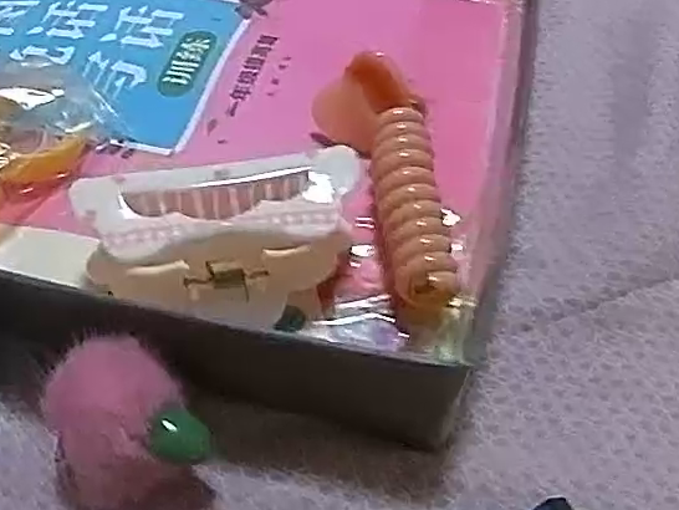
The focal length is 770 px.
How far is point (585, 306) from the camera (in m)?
0.19
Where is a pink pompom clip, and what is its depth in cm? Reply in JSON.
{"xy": [118, 419], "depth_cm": 15.4}
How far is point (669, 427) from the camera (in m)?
0.17
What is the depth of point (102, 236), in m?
0.19
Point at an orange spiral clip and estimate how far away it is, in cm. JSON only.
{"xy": [367, 110], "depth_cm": 22.0}
